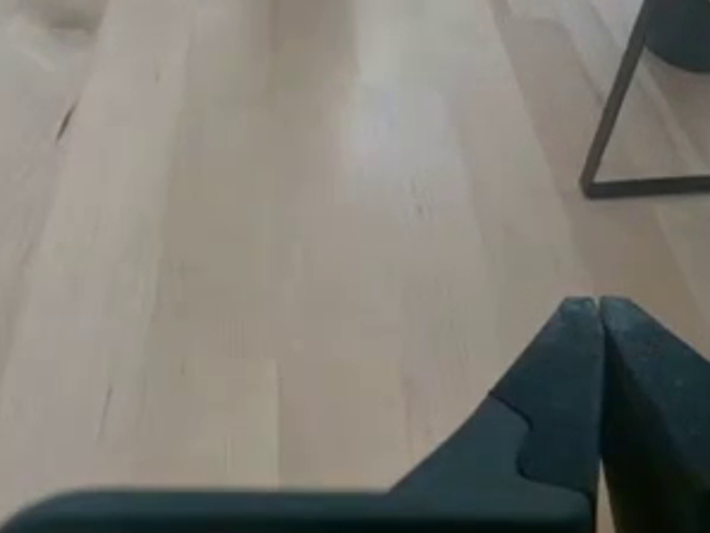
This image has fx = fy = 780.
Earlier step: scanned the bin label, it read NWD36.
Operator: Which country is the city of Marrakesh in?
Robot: Morocco
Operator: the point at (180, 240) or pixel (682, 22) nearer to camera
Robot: The point at (180, 240)
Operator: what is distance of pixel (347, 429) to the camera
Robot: 0.298 m
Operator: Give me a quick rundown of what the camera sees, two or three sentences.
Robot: The view looks down at a light wood plank surface, with a dark gripper in the lower right. At the upper right there's a thin dark angled frame, with part of a dark rounded object behind it. The rest of the planks are mostly clear, with a few dark grain marks.
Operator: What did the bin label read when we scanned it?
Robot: NWD36
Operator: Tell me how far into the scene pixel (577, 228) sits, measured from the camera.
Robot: 0.375 m
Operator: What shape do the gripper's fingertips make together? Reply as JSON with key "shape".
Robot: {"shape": "tapered wedge"}
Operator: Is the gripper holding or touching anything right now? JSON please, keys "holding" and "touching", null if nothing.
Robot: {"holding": null, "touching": null}
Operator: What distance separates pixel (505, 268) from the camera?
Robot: 0.354 m
